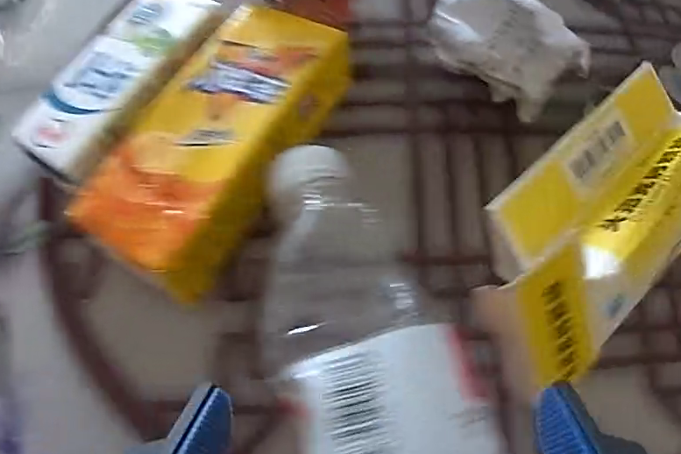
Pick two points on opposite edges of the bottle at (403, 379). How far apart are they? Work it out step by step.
Real size ≈ 5.1 cm
Edges: (294, 413), (468, 359)
Size in the image = √((468 − 294)² + (413 − 359)²) = 182 px
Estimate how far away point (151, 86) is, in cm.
21.4
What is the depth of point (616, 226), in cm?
18.1
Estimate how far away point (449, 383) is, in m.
0.14
